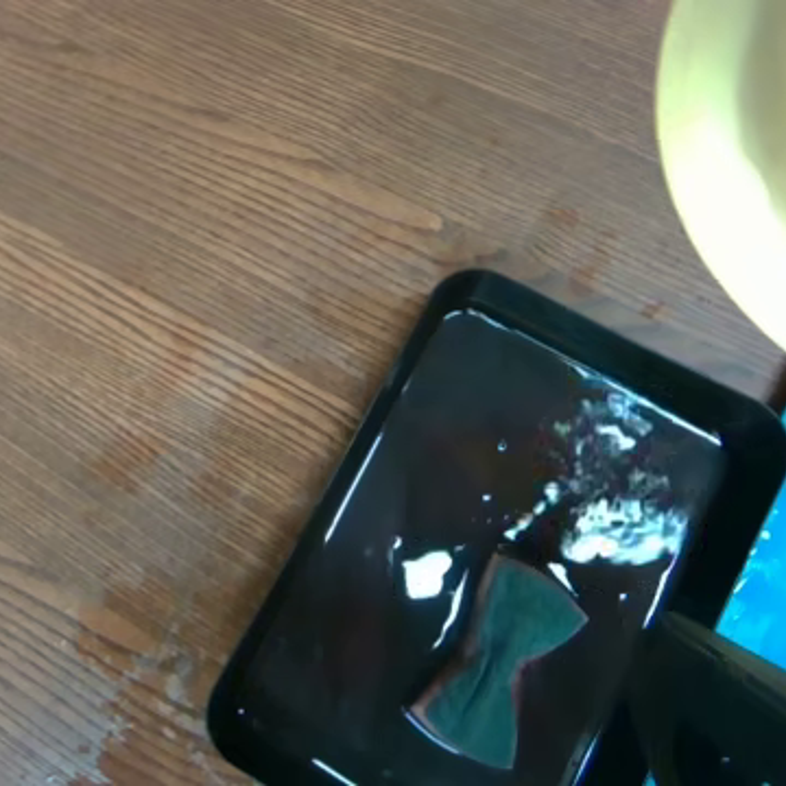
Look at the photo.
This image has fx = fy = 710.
In the photo, does the black tray at <466, 481> appear to the left of the hand? Answer in JSON.
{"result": false}
